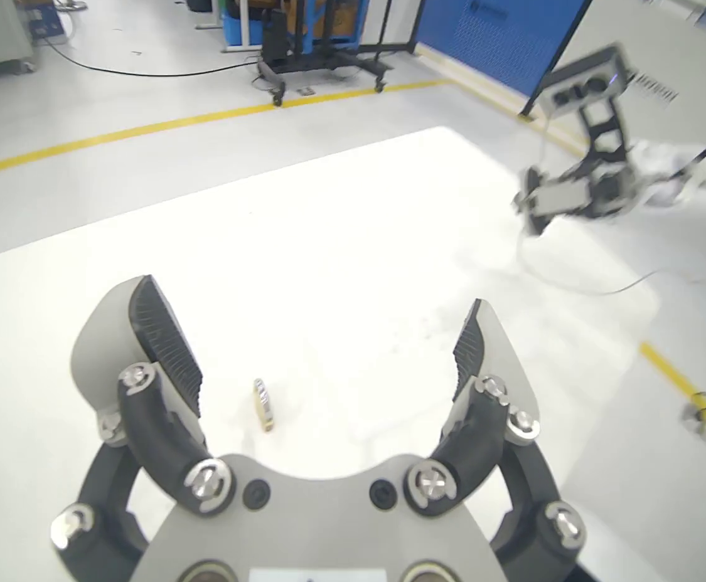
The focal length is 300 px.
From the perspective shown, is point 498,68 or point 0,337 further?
point 498,68

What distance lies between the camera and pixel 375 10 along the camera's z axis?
245.1 centimetres

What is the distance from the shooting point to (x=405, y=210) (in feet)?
1.731

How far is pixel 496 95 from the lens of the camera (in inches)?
106.00

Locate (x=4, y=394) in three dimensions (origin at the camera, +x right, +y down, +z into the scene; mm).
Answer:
(-338, 101, 242)

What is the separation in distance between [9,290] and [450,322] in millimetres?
542

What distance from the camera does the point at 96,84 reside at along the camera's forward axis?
172.7cm

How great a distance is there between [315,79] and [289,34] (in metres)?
0.357

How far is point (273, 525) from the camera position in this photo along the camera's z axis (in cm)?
5.4

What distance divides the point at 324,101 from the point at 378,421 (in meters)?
2.308

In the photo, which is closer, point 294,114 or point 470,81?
point 294,114

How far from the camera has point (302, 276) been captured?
402 millimetres

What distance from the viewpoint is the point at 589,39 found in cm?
207.2

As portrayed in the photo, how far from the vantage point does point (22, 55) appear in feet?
5.347

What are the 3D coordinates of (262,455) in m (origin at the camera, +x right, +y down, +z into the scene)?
(-0.087, 0.159, 0.281)

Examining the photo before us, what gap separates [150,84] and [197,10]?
1.755 metres

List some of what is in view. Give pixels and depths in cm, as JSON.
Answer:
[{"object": "lock", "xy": [264, 404], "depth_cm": 29.5}]

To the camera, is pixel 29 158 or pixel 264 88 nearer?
pixel 29 158
